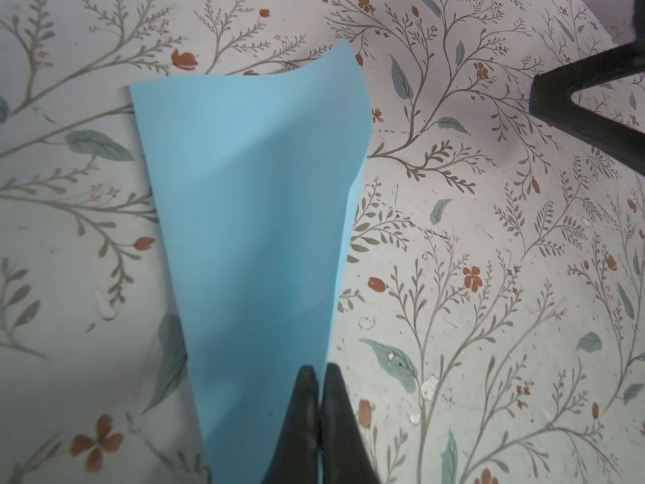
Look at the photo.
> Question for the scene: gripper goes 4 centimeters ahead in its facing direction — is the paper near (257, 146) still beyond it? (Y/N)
Y
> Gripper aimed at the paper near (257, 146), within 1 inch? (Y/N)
N
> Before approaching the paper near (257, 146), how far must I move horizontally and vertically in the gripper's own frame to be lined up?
2.8 centimeters left; 4.7 centimeters up
